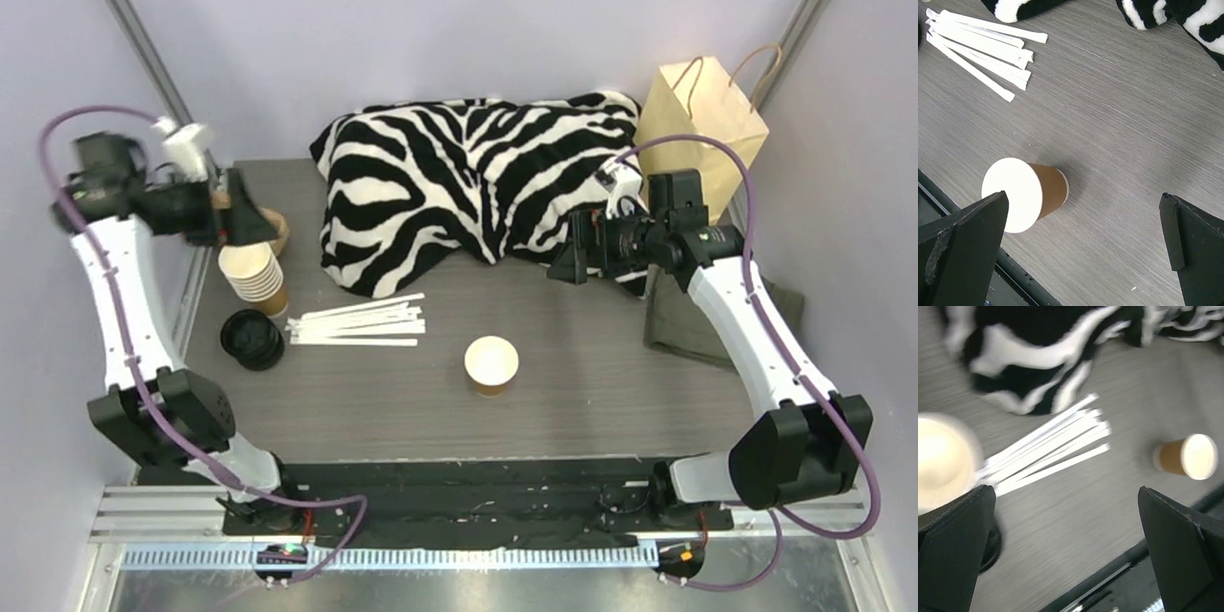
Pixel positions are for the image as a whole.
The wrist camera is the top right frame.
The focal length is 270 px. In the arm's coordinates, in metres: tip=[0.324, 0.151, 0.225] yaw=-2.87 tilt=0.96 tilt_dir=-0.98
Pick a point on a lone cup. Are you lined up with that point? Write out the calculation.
Lone cup: at (1025, 195)
Going straight down, the gripper lands at: (1154, 184)
Error right in the image ≈ -0.128 m
Error up in the image ≈ -0.012 m
Image right, in the arm's axes = (cos(yaw), sin(yaw)) = (cos(-2.87), sin(-2.87)) = (-0.963, -0.268)
Image up, in the arm's axes = (-sin(yaw), cos(yaw)) = (0.268, -0.963)
Move = error right × image right + error up × image up = -0.128 × (-0.963, -0.268) + (-0.012) × (0.268, -0.963) = (0.120, 0.046) m
Goal = tip + move = (0.324, 0.151) + (0.120, 0.046) = (0.444, 0.197) m
Distance to move = √(0.120² + 0.046²) = 0.129 m
Lined up (within 0.02 m)? 0.129 ≥ 0.02, so no
